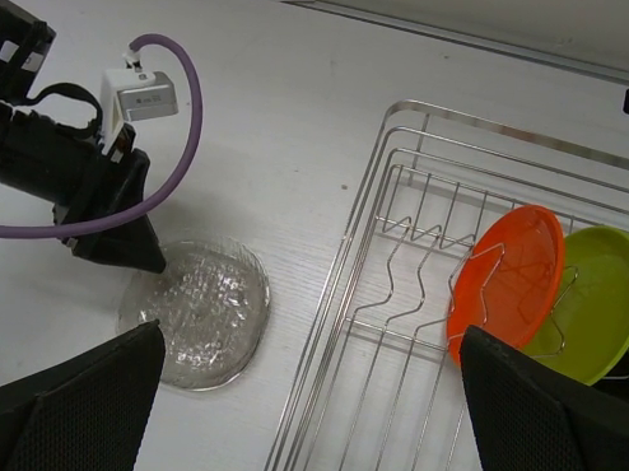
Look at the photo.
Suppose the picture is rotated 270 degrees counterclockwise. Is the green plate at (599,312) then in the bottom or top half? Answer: bottom
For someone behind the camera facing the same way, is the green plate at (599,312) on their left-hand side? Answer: no
